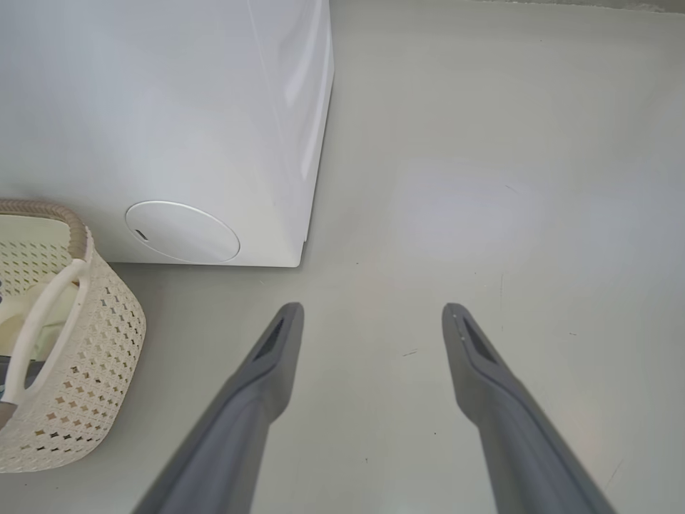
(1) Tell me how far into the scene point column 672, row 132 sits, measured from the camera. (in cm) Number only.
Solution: 48.9
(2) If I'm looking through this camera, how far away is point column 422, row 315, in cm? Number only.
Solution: 35.7
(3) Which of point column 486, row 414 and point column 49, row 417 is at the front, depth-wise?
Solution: point column 486, row 414
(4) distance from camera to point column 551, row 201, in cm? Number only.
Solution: 42.9
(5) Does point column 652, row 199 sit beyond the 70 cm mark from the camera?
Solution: No.
